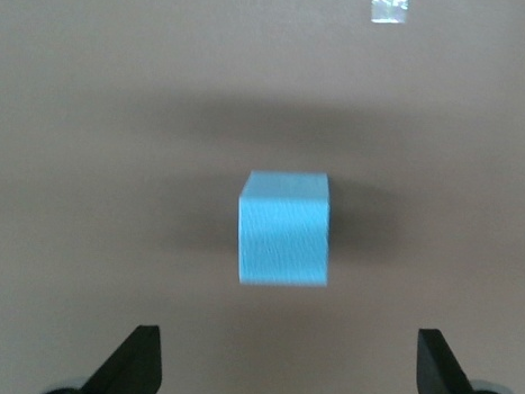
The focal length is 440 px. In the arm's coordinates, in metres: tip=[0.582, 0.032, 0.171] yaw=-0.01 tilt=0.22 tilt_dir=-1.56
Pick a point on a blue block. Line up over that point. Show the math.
Blue block: pixel (283, 205)
Going straight down, the gripper lands at: (300, 218)
Error right in the picture ≈ -0.009 m
Error up in the picture ≈ 0.008 m
Picture right, in the arm's axes = (cos(yaw), sin(yaw)) = (cos(-0.01), sin(-0.01)) = (1.000, -0.010)
Picture up, in the arm's axes = (-sin(yaw), cos(yaw)) = (0.010, 1.000)
Move = error right * picture right + error up * picture up = -0.009 * (1.000, -0.010) + 0.008 * (0.010, 1.000) = (-0.009, 0.008) m
Goal = tip + move = (0.582, 0.032) + (-0.009, 0.008) = (0.573, 0.040) m
Distance to move = sqrt((-0.009)^2 + 0.008^2) = 0.012 m
Lined up to begin with (within 0.02 m)? 0.012 < 0.02, so yes
